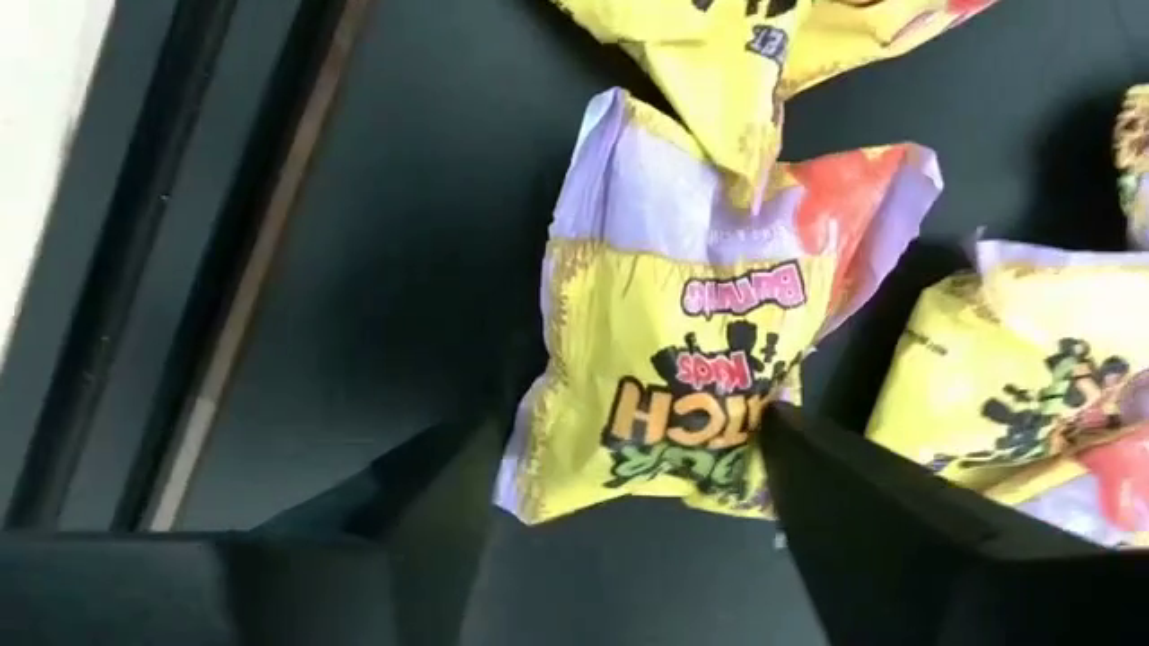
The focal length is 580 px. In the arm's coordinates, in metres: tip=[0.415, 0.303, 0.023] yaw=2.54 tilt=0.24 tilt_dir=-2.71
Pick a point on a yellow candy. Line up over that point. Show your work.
Yellow candy: at (692, 350)
Where the gripper would land: (633, 429)
Gap right in the picture ≈ 0.006 m
Gap up in the picture ≈ 0.018 m
Picture right, in the arm's axes = (cos(yaw), sin(yaw)) = (cos(2.54), sin(2.54)) = (-0.824, 0.566)
Picture up, in the arm's axes = (-sin(yaw), cos(yaw)) = (-0.566, -0.824)
Move = gap right × picture right + gap up × picture up = 0.006 × (-0.824, 0.566) + 0.018 × (-0.566, -0.824) = (-0.015, -0.011) m
Target = tip + move = (0.415, 0.303) + (-0.015, -0.011) = (0.400, 0.292) m
Distance to move = √((-0.015)² + (-0.011)²) = 0.019 m
Lined up before the move (within 0.02 m)? 0.019 < 0.02, so yes
